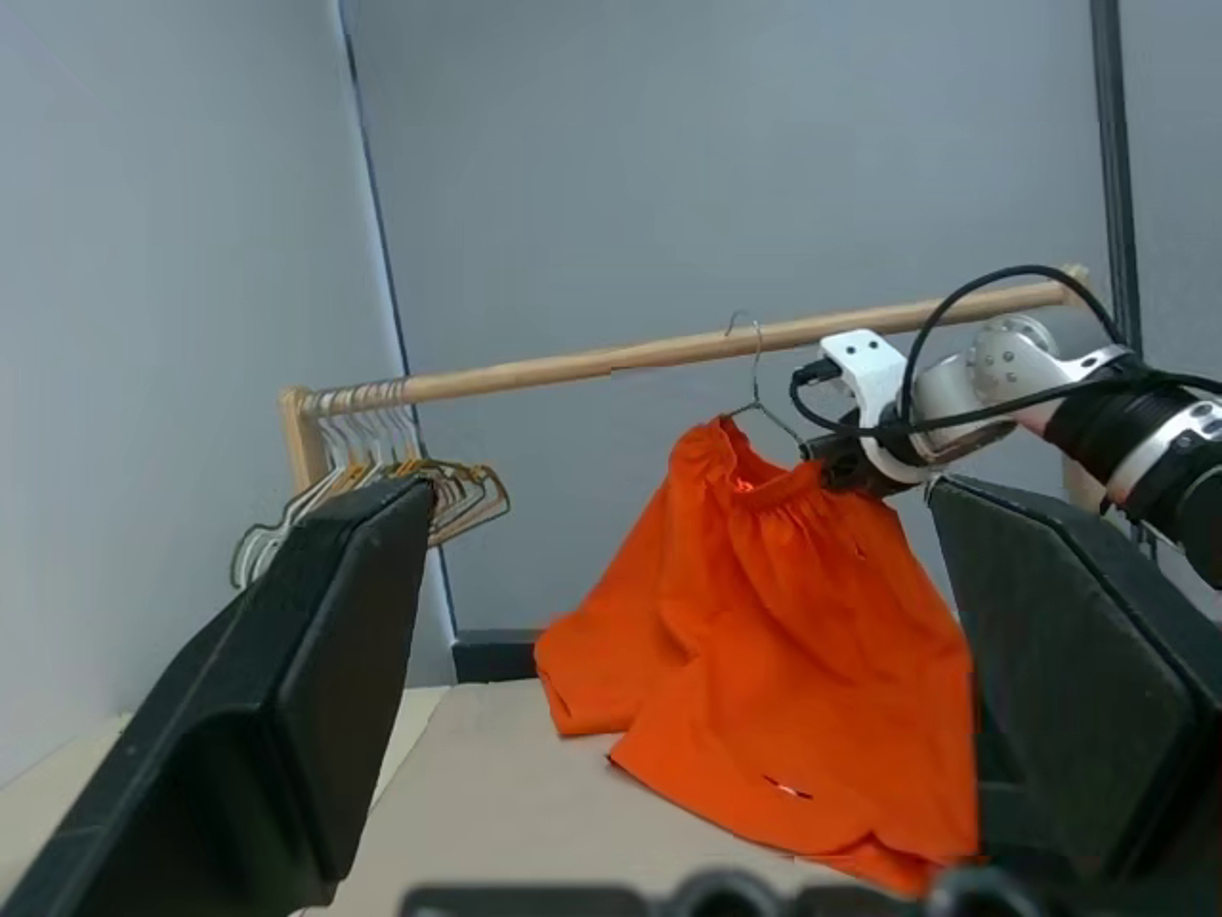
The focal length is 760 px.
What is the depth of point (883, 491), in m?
0.504
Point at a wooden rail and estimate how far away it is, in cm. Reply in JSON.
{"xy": [632, 358], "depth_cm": 64.6}
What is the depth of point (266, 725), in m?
0.062
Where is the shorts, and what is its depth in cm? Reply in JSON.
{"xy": [764, 652], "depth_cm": 57.5}
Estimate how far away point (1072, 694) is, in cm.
7.4
